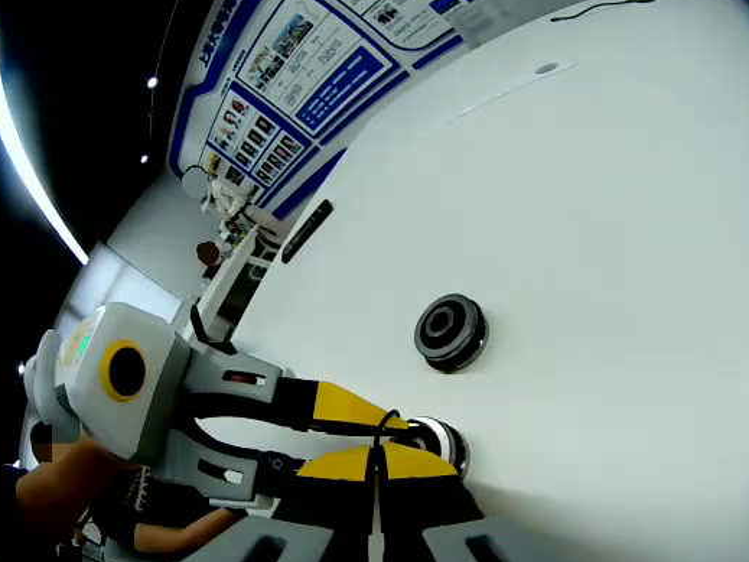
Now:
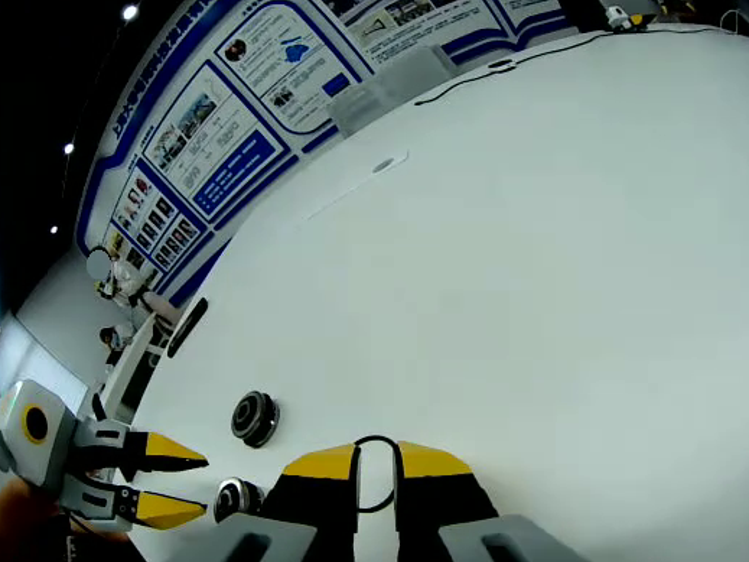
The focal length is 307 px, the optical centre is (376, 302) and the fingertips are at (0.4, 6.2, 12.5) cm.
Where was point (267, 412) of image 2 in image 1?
[478, 325]
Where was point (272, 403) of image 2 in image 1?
[481, 314]
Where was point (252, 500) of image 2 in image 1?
[457, 445]
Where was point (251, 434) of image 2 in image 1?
[455, 354]
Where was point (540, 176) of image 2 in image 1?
out of view
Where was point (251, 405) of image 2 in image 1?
[456, 314]
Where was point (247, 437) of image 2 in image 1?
[447, 357]
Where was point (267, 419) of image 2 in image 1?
[477, 335]
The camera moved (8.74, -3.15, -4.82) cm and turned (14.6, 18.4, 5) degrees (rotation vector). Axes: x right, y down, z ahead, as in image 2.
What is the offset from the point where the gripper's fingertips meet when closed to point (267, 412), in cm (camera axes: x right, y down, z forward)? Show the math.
Same point in image 1: (478, 325)
Lens distortion: too large to triangulate
Depth ≈ 20.8 cm
Right of the camera ≈ -8.1 cm
Down from the camera ≈ 8.2 cm
Offset = (right, down, depth) − fingertips = (-8.1, 8.2, 20.8) − (0.4, 6.2, 12.5) = (-8.5, 2.0, 8.3) cm
Would closing now pinch that exact spot? no
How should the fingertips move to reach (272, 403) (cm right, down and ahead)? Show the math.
Same point in image 1: (481, 314)
Lens distortion: too large to triangulate
Depth ≈ 21.7 cm
Right of the camera ≈ -8.1 cm
Down from the camera ≈ 7.8 cm
Offset = (right, down, depth) − fingertips = (-8.1, 7.8, 21.7) − (0.4, 6.2, 12.5) = (-8.5, 1.6, 9.2) cm
Would closing now pinch that exact spot? no
